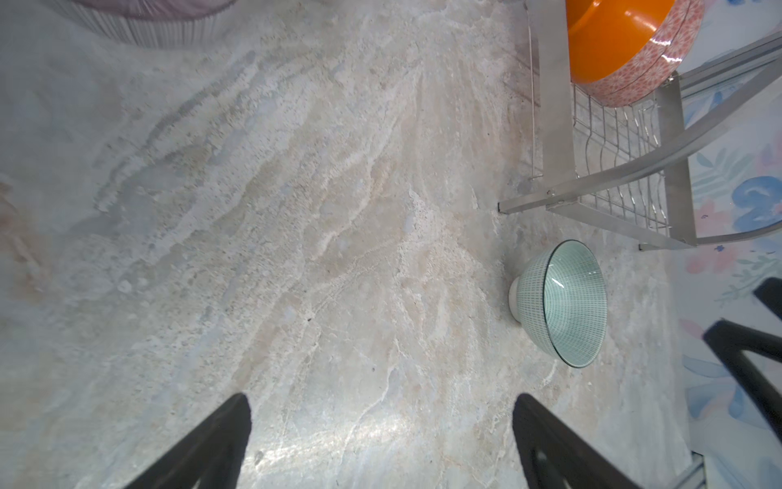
Query: Robot, is the teal bowl seen at x=558, y=292 under 600 millimetres from your finger tips?
Result: yes
Query: Suppose you drive the end effector forward by 170 millimetres. Would you still come up short of the orange bowl seen at x=612, y=27?
Result: yes
Query: how far left-right is the orange bowl seen at x=612, y=27 relative to the hand
Write numbers in words.
Result: right: two hundred twenty-three millimetres
